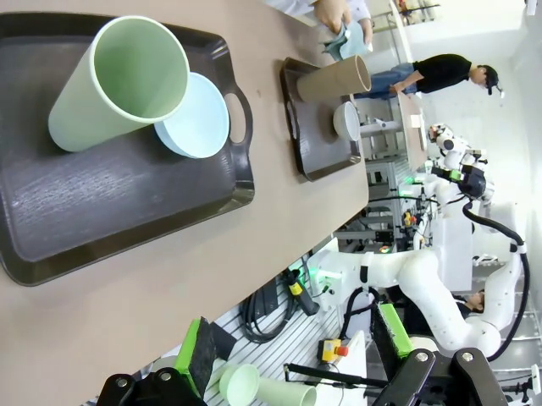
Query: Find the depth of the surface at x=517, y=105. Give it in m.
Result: 3.107
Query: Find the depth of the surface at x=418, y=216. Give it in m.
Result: 2.567
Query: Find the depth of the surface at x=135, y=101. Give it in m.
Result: 0.252
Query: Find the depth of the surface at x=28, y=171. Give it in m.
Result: 0.235
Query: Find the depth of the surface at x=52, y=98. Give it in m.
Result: 0.250
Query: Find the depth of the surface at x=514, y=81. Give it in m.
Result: 3.003
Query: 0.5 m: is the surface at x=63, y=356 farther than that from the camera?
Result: No.
